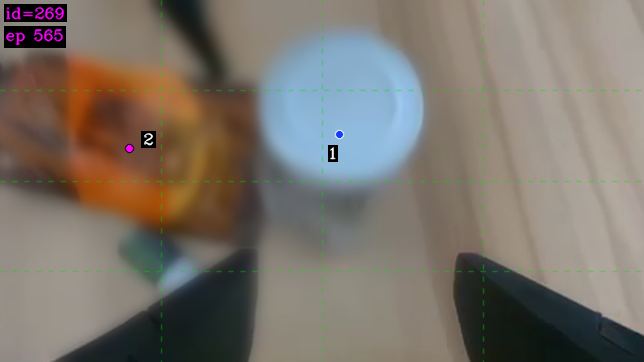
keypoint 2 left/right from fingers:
4 inches to the left.
